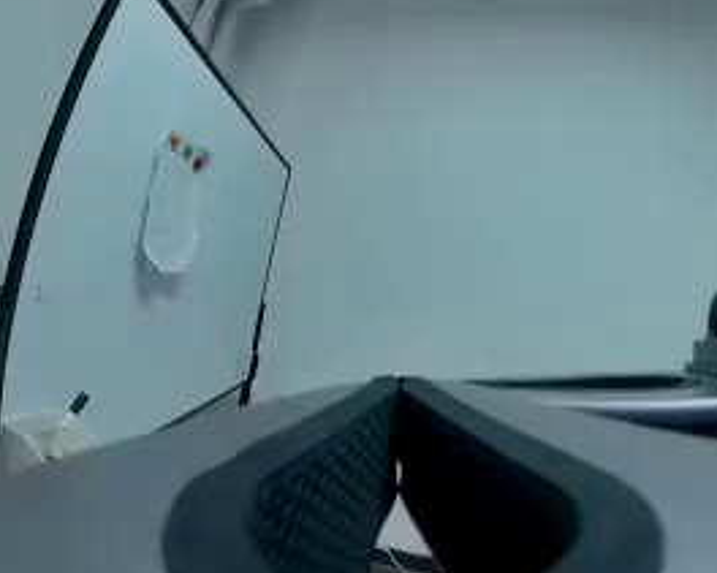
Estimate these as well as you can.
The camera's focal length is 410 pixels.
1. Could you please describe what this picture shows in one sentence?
A dark gripper with its tips together is in the foreground, with a grey surface, a pale wall and a black-framed whiteboard behind it.
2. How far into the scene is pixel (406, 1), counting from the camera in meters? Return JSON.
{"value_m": 2.02}
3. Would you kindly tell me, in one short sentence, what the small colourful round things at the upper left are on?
They are at the top of a pale sheet-like item on the whiteboard.
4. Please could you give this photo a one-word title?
Gripper
